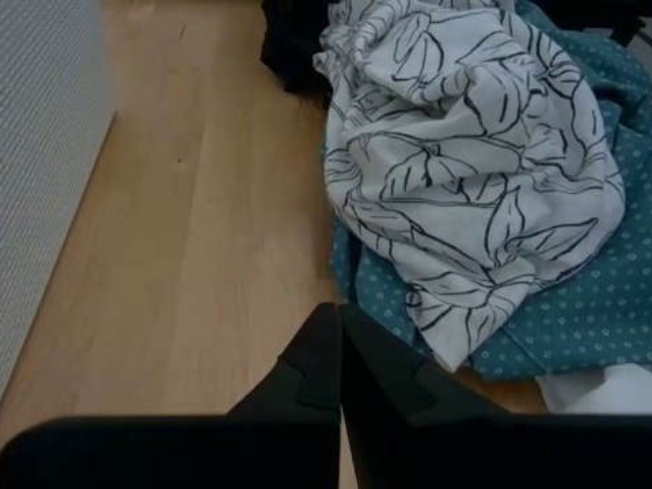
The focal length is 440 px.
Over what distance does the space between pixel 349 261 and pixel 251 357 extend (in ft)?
0.265

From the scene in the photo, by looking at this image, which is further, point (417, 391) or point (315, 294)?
point (315, 294)

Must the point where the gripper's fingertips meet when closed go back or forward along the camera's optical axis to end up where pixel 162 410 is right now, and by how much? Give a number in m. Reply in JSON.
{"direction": "forward", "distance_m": 0.087}

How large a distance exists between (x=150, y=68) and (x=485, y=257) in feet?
1.059

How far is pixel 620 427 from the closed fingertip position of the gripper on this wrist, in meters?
0.076

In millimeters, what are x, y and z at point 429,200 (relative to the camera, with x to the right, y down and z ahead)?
(54, -23, 233)

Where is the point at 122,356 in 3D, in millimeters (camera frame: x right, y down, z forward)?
(-100, 55, 210)

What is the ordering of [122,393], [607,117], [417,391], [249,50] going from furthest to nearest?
[249,50] > [607,117] > [122,393] > [417,391]

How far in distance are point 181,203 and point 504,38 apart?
21.2cm

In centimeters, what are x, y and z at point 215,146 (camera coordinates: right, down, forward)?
(-8.2, -7.2, 32.0)

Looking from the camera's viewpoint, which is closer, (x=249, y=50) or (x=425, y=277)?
(x=425, y=277)

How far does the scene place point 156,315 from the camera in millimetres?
226

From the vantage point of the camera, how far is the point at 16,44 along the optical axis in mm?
192

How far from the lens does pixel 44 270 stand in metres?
0.231

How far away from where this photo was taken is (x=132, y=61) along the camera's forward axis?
381 millimetres

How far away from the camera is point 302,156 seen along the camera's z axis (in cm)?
32.3

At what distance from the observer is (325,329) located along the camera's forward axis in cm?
8.9

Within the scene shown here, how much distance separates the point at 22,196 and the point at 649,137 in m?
0.335

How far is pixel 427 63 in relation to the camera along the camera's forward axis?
24.4cm

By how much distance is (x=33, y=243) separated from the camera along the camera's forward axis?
0.221m

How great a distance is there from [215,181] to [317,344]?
0.773ft

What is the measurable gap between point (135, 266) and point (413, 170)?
0.533 ft

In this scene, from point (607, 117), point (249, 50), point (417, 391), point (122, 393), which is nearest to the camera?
point (417, 391)

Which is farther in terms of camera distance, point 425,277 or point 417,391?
point 425,277

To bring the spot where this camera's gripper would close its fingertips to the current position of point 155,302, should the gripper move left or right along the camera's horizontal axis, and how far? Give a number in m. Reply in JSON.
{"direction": "left", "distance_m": 0.096}

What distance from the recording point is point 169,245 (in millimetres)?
257

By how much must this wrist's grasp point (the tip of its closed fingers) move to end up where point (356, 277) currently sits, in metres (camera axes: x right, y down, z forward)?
(0.013, -0.001, 0.137)
